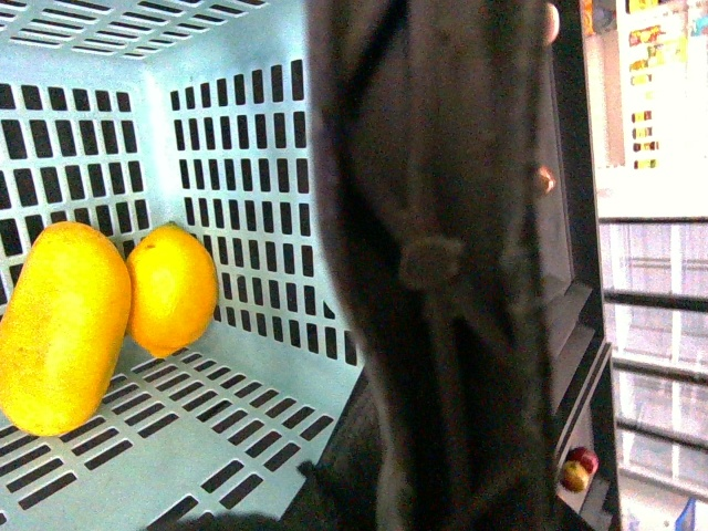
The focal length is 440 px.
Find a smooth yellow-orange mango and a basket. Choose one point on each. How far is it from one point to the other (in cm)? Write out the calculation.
Smooth yellow-orange mango: at (62, 326), depth ~ 25.0 cm
Basket: at (151, 113), depth ~ 30.2 cm
Offset across the image ~ 14.3 cm
Depth offset = 30.2 - 25.0 = 5.2 cm
Straight-line distance = sqrt(offset across the image**2 + depth offset**2) = sqrt(14.3**2 + 5.2**2) = 15.2 cm
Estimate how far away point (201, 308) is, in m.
0.317
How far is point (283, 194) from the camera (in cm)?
27.8
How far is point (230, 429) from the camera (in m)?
0.268
